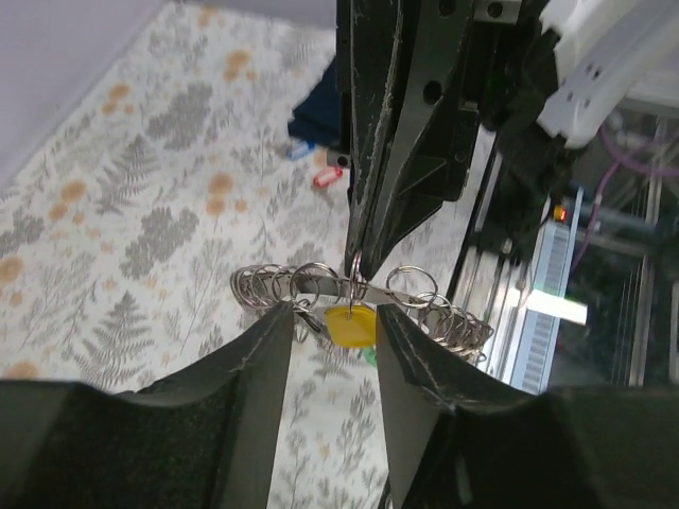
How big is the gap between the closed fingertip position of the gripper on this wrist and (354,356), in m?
0.367

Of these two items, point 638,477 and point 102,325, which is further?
point 102,325

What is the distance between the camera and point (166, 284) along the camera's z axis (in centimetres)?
56.1

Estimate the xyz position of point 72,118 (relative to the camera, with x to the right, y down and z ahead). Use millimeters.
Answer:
(-471, -248, 713)

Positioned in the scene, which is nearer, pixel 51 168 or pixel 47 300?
pixel 47 300

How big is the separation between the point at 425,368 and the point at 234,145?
2.093 ft

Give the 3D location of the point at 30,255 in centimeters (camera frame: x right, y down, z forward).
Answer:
(-45.6, -0.7, 59.6)

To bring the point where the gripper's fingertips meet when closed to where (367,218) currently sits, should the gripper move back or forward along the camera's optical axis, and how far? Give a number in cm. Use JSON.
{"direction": "forward", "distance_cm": 1.8}

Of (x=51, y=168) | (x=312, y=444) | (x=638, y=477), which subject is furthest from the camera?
(x=51, y=168)

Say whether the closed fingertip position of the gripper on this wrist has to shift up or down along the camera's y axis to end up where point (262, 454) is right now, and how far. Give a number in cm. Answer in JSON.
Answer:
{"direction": "down", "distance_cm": 2.7}

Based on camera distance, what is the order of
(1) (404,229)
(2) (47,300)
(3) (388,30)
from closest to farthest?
(3) (388,30) → (1) (404,229) → (2) (47,300)

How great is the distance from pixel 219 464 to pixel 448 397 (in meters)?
0.038

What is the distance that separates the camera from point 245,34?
779 mm

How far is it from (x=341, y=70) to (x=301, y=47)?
2.074 feet

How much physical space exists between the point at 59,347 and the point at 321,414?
13.95 inches

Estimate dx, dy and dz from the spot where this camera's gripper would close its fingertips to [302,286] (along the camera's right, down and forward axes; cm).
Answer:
(-1.4, -0.7, 3.3)

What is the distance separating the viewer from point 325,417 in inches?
18.68

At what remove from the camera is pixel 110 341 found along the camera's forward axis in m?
0.530

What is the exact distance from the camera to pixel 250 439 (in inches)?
3.26

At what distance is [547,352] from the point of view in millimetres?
489

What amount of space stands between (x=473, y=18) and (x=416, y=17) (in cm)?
2.4

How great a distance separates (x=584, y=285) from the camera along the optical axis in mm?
522

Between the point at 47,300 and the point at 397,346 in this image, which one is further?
the point at 47,300

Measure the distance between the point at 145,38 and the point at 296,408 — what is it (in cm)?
75.7

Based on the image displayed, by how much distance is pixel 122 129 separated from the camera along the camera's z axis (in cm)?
69.2

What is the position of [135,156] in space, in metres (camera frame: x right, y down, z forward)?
(-0.336, -0.168, 0.665)

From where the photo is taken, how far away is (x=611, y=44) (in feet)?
1.226
